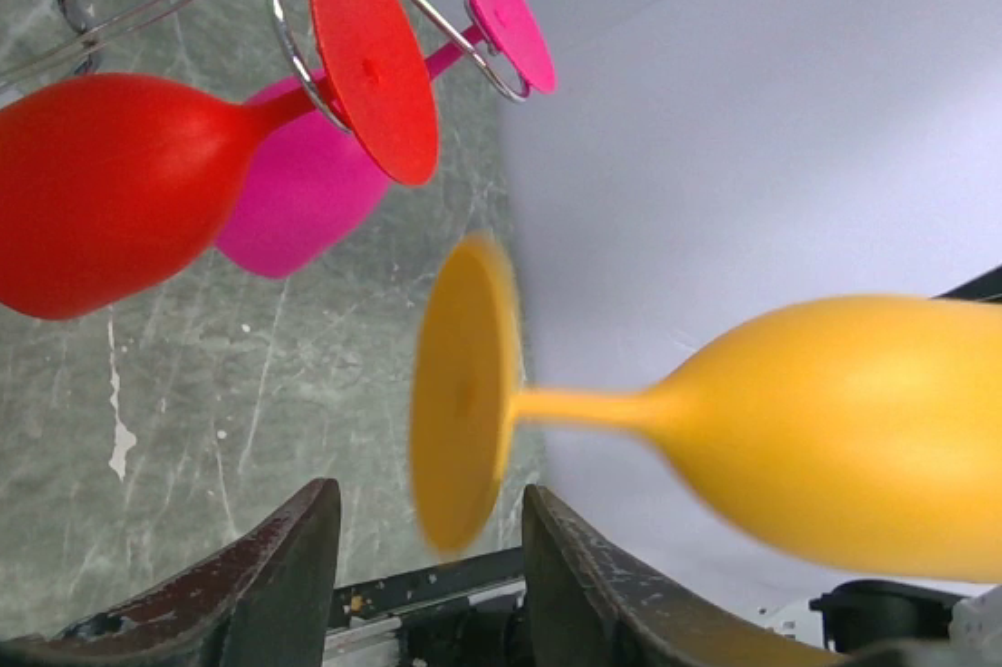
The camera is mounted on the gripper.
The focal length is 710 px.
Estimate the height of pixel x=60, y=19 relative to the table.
It's 0 millimetres up.
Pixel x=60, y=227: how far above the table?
Its height is 227 millimetres.
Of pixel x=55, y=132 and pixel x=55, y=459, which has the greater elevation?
It's pixel x=55, y=132.
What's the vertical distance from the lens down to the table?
It's 456 millimetres up.
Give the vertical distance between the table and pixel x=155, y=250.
It's 238 millimetres up.
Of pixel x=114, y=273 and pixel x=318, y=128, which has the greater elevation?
Pixel x=318, y=128 is higher.
